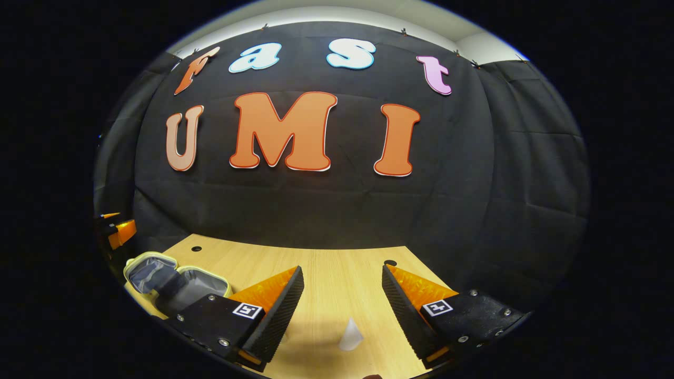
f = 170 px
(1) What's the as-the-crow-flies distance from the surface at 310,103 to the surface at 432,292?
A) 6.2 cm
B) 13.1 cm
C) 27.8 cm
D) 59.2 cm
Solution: D)
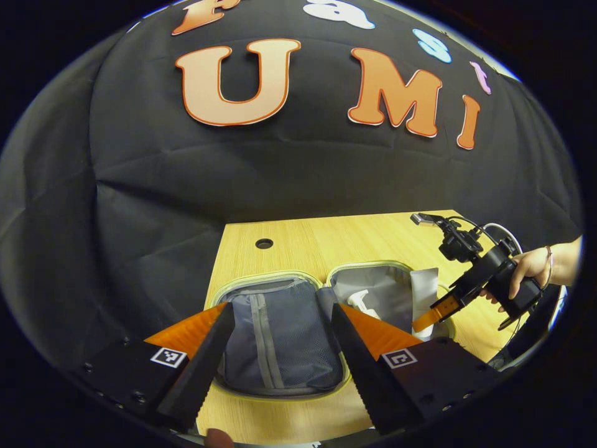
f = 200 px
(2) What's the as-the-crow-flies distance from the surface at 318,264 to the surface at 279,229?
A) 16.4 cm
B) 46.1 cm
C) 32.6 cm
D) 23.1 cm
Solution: D)
